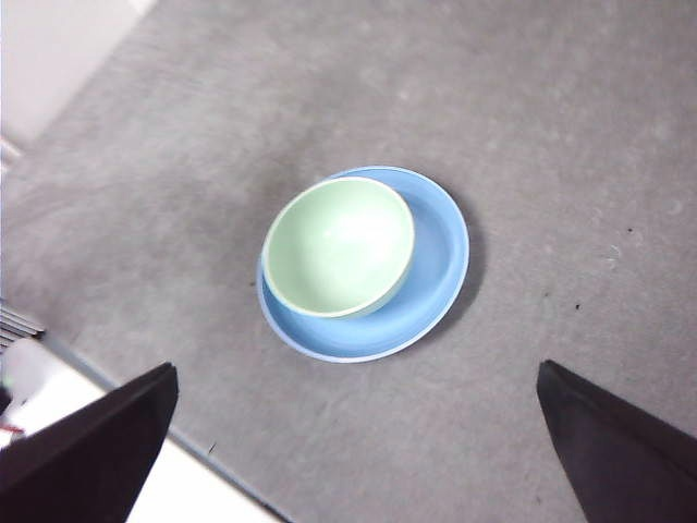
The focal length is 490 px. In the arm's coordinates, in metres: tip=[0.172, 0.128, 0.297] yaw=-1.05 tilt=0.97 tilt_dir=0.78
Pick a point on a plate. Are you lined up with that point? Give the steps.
Plate: pixel (439, 262)
Going straight down, the gripper lands at: (493, 500)
Offset right in the picture ~ -0.020 m
Offset up in the picture ~ 0.189 m
Picture right, in the arm's axes = (cos(yaw), sin(yaw)) = (cos(-1.05), sin(-1.05)) = (0.498, -0.867)
Picture up, in the arm's axes = (-sin(yaw), cos(yaw)) = (0.867, 0.498)
Move = offset right * picture right + offset up * picture up = -0.020 * (0.498, -0.867) + 0.189 * (0.867, 0.498) = (0.154, 0.111) m
Target = tip + move = (0.172, 0.128) + (0.154, 0.111) = (0.326, 0.239) m
Length of the move = sqrt(0.154**2 + 0.111**2) = 0.190 m
Lined up (within 0.02 m)? 0.190 >= 0.02, so no
